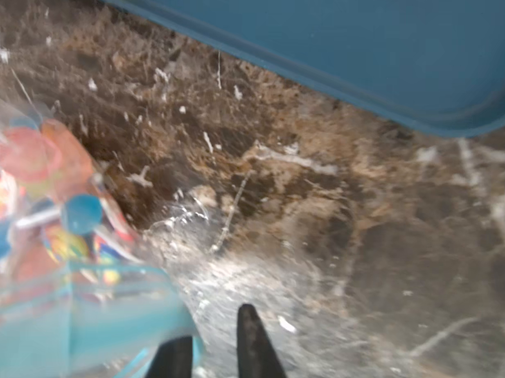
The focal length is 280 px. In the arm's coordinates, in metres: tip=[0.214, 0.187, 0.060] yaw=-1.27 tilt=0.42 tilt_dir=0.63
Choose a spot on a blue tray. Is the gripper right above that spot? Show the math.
Blue tray: at (427, 20)
Where the gripper would land: (229, 260)
Offset right in the image ≈ 0.086 m
Offset up in the image ≈ 0.108 m
Image right, in the arm's axes = (cos(yaw), sin(yaw)) = (cos(-1.27), sin(-1.27)) = (0.296, -0.955)
Image up, in the arm's axes = (-sin(yaw), cos(yaw)) = (0.955, 0.296)
Move = offset right × image right + offset up × image up = 0.086 × (0.296, -0.955) + 0.108 × (0.955, 0.296) = (0.129, -0.050) m
Goal = tip + move = (0.214, 0.187) + (0.129, -0.050) = (0.343, 0.137) m
Distance to move = √(0.129² + (-0.050)²) = 0.138 m
Lined up (within 0.02 m)? 0.138 ≥ 0.02, so no
